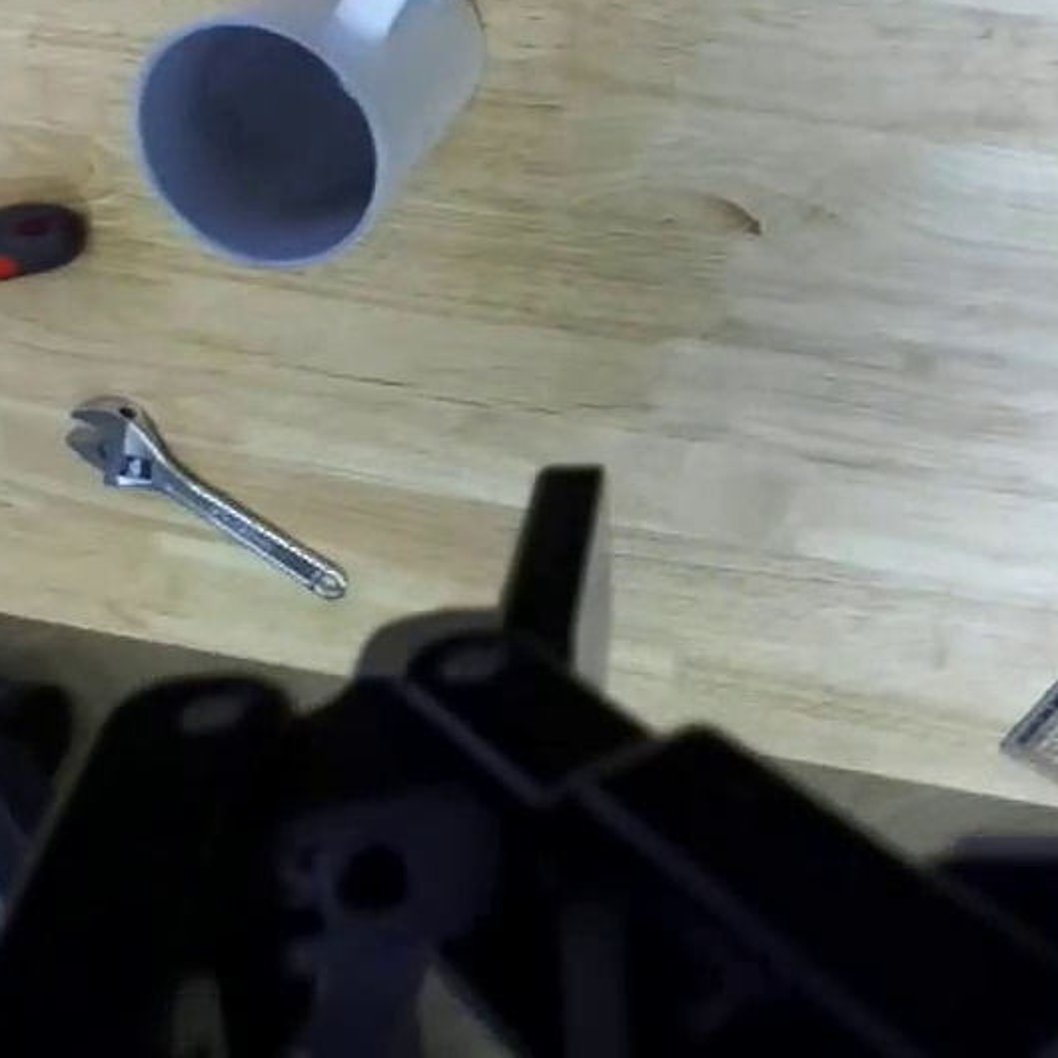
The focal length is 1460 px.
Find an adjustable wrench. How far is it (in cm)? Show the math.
Position in the image: (208, 502)
Endpoints: (76, 407), (290, 580)
Apparent size = sqrt((290 - 76)**2 + (580 - 407)**2) = 275 px
True size ~ 12.7 cm
Distance = focal length * true size / apparent size = 1460 * 12.7 / 275 = 67.4 cm
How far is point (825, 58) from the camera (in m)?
0.55
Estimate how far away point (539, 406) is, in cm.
63.9
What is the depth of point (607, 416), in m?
0.64
